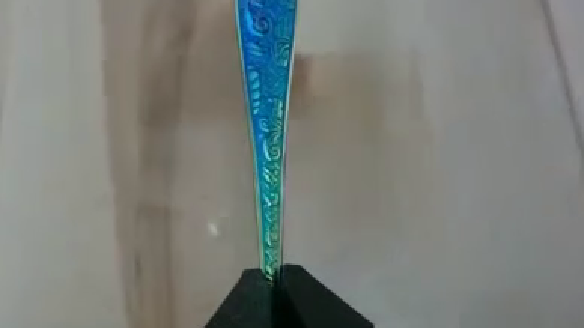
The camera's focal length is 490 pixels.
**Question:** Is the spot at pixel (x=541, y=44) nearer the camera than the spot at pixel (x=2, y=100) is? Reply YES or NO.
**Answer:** NO

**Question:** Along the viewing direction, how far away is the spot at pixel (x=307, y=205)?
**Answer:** The spot at pixel (x=307, y=205) sits about 141 mm away.

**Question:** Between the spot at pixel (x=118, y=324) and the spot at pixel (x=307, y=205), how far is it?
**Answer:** My estimate is 62 mm.

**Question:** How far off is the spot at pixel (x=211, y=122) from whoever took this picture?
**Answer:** I'd say 147 mm.

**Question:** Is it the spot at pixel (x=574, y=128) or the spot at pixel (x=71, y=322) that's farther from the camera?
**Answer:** That's the spot at pixel (x=574, y=128).

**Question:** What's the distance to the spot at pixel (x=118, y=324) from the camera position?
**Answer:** 124 mm.

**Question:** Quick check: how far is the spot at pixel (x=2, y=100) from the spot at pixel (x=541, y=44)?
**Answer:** Looks like 169 mm.

